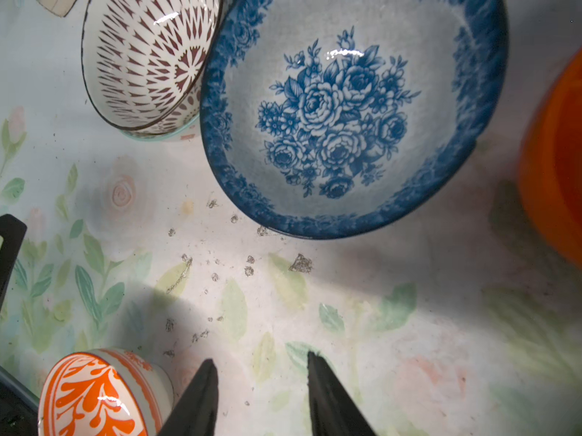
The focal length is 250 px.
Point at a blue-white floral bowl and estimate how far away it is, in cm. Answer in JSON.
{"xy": [352, 92], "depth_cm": 14.6}
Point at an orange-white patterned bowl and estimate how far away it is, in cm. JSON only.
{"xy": [105, 395], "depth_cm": 22.3}
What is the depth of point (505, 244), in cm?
13.8
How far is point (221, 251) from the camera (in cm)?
20.6
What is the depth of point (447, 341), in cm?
14.7
